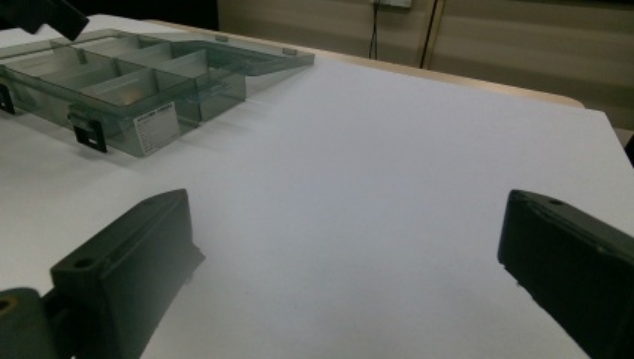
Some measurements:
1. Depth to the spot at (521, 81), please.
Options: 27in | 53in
53in
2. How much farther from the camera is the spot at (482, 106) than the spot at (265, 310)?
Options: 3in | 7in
7in
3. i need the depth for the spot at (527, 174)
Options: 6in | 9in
9in
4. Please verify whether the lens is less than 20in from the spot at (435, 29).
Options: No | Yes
No
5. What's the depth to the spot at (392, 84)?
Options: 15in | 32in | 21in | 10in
15in
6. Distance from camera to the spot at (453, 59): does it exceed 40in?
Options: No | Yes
Yes
